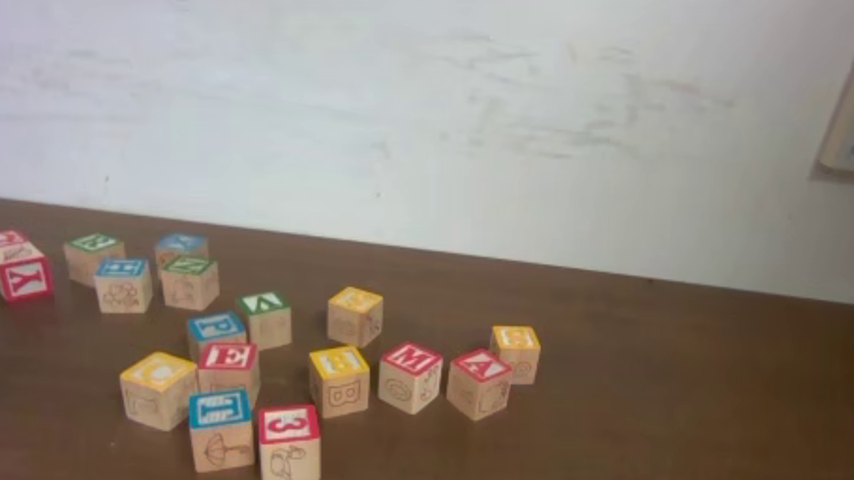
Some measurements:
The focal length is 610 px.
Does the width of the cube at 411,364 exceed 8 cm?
Nope.
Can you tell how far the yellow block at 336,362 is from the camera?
38.2 cm.
